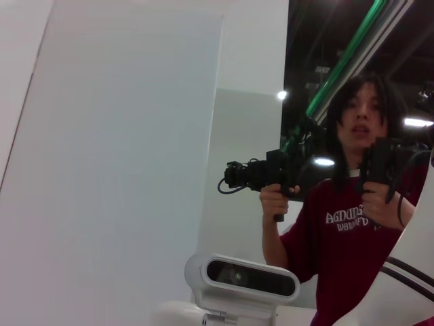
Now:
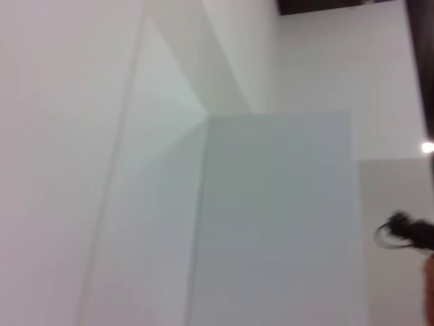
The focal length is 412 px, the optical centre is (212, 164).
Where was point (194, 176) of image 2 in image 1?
[18, 57]
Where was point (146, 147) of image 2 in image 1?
out of view
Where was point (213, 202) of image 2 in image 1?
[43, 95]
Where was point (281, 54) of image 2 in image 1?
out of view
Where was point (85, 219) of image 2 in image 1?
out of view
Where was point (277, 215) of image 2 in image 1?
[119, 120]
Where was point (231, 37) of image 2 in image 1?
out of view
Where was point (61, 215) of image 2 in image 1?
out of view
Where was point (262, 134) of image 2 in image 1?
[115, 23]
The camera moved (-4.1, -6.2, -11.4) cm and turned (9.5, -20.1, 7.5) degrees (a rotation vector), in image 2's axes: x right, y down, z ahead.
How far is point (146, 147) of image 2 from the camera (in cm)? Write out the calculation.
In image 1: out of view, so can't triangulate
Estimated depth: about 82.4 cm
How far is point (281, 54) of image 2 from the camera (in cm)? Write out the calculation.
In image 1: out of view, so can't triangulate
Estimated depth: about 230.8 cm
